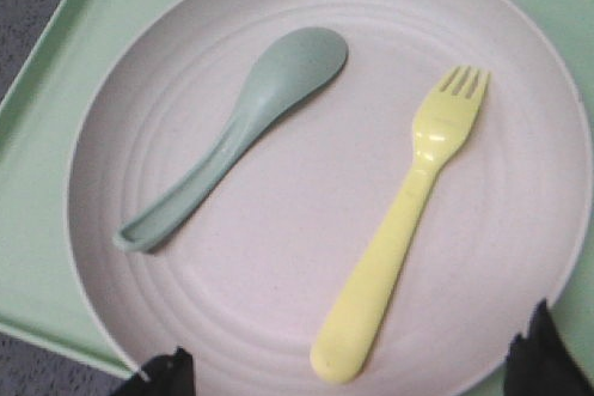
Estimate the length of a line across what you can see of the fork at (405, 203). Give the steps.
Physical size ≈ 16.0 cm
Edge pixels: (326, 379), (468, 65)
Apparent size = √((468 - 326)² + (379 - 65)²) = 345 px
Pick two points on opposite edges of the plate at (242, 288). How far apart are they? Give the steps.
Physical size ≈ 21.7 cm
Edge pixels: (67, 197), (591, 197)
Apparent size = 591 - 67 = 524 px
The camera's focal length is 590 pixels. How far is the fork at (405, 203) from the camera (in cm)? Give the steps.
Distance from the camera = focal length × physical size / apparent size = 590 × 16.0 / 345 = 27.4 cm
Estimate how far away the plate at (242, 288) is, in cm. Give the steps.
Distance from the camera = focal length × physical size / apparent size = 590 × 21.7 / 524 = 24.4 cm
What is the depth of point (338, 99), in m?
0.289
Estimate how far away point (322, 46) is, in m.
0.289
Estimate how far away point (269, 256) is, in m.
0.266
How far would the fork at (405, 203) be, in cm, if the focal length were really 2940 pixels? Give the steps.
Distance from the camera = focal length × physical size / apparent size = 2940 × 16.0 / 345 = 136.3 cm
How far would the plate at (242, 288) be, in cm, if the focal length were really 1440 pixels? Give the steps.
Distance from the camera = focal length × physical size / apparent size = 1440 × 21.7 / 524 = 59.6 cm
